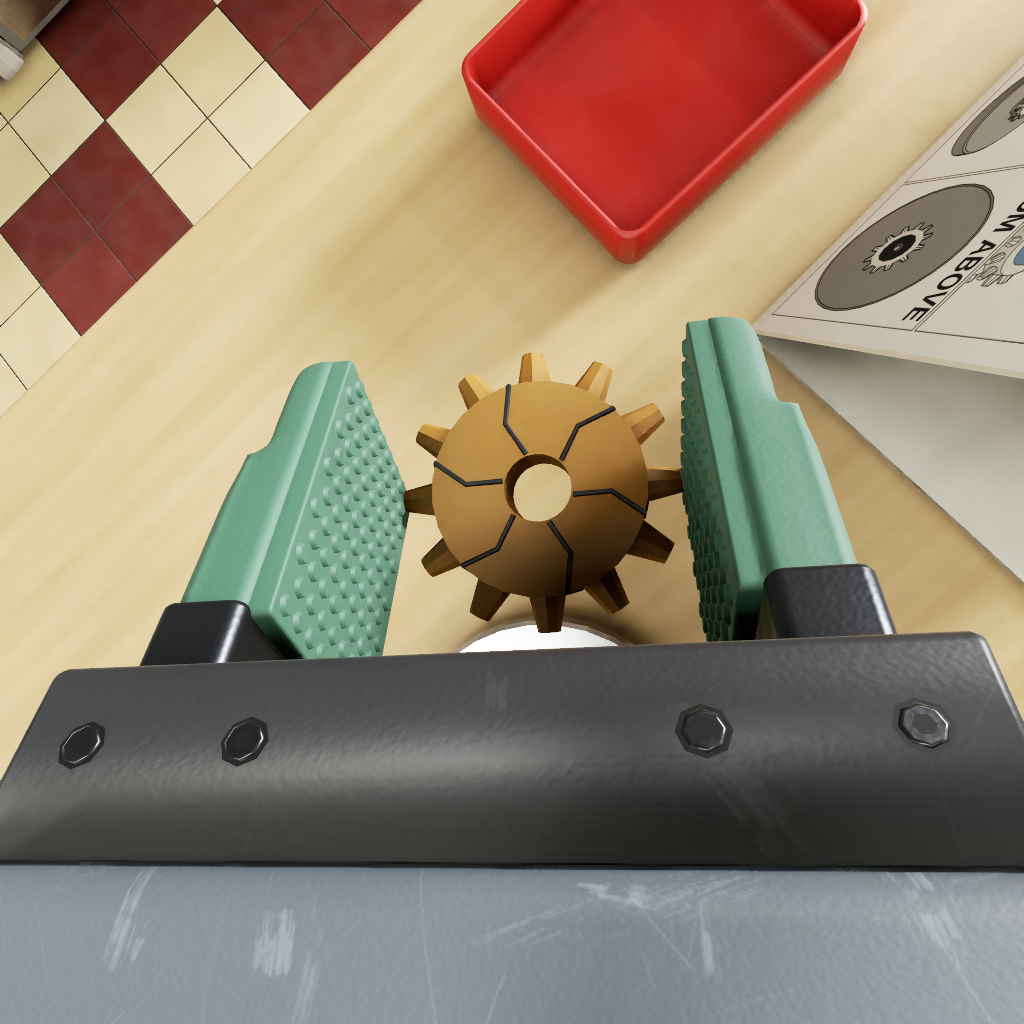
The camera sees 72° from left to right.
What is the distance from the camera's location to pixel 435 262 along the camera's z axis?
0.36m

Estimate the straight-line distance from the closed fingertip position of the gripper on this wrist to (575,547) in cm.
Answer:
2.5

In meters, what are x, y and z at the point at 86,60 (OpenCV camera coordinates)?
(-0.828, -0.878, 1.360)

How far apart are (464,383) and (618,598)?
0.05 metres

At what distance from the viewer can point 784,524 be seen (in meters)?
0.08

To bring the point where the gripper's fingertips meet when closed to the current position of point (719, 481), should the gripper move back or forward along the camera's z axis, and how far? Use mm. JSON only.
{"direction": "back", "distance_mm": 42}

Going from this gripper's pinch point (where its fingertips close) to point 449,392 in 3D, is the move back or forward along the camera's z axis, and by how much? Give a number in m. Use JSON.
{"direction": "forward", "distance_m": 0.224}

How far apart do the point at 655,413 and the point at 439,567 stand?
0.05m

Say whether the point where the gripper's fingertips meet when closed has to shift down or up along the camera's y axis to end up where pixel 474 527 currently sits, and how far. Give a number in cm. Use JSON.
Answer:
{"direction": "down", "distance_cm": 1.9}

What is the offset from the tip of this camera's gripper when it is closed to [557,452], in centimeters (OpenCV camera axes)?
(0.6, 0.5, 0.4)

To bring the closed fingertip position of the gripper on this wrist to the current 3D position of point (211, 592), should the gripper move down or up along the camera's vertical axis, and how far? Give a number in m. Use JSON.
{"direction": "down", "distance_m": 0.027}

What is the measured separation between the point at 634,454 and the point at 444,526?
0.129 feet

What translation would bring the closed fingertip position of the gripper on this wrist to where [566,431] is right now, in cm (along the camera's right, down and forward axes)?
(0.7, 0.1, 0.4)

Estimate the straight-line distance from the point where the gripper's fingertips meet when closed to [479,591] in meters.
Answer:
0.04

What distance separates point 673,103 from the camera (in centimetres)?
33.7

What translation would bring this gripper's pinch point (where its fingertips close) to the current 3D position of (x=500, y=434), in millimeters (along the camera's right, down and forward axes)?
(-6, 1, 6)

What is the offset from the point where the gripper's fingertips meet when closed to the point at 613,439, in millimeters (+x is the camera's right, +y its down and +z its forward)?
(16, 3, 3)

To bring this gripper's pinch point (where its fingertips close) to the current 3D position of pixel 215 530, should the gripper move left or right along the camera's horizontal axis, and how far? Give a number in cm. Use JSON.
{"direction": "left", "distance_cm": 4.5}

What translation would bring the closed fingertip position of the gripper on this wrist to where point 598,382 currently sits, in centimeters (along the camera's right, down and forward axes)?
(1.4, -0.9, 0.8)

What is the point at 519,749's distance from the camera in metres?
0.06
